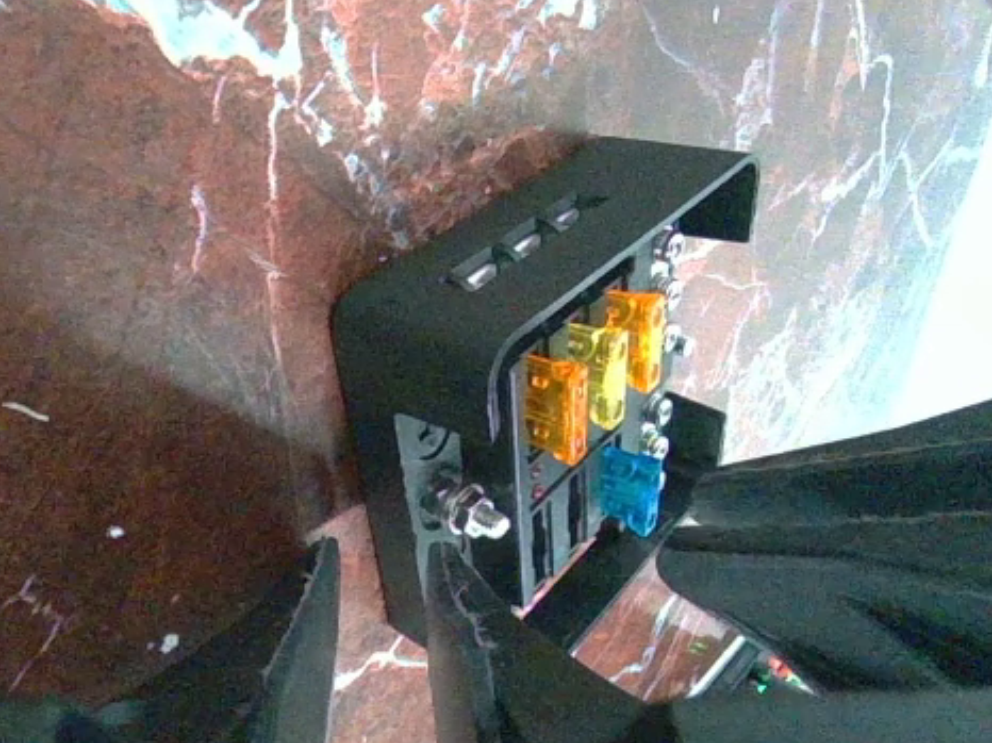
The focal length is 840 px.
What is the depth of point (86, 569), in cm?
11.5
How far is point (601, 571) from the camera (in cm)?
18.3
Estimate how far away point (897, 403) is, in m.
0.558
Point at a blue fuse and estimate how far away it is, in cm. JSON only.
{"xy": [631, 477], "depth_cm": 16.8}
